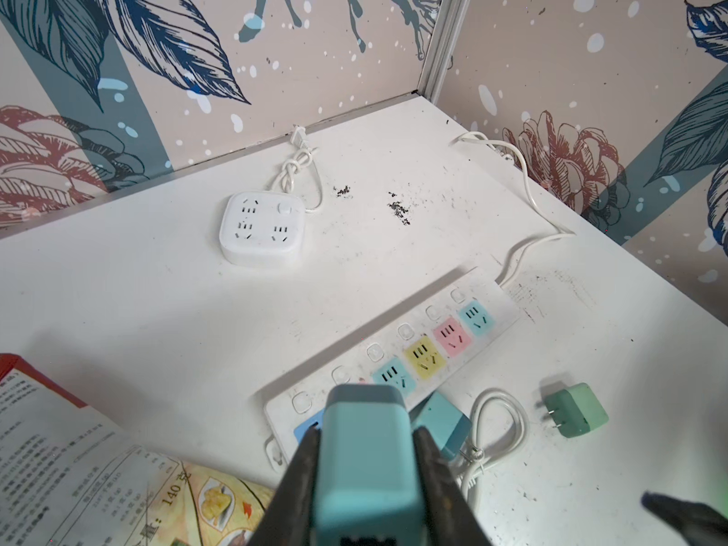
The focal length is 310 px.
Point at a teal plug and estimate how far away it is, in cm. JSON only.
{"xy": [368, 503], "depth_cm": 6.6}
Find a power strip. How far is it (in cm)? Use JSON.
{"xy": [426, 344], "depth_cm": 32.9}
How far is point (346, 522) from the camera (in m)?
0.066
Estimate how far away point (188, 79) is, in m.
0.415
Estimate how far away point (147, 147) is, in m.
0.430
